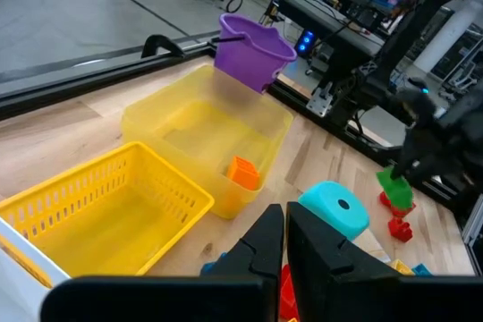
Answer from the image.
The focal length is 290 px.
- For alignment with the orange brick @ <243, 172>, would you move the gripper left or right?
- My answer: left.
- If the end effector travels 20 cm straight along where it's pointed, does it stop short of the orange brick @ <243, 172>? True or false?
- true
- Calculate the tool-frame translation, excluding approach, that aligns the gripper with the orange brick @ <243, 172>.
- You'd move 2.8 cm left and 7.6 cm down.
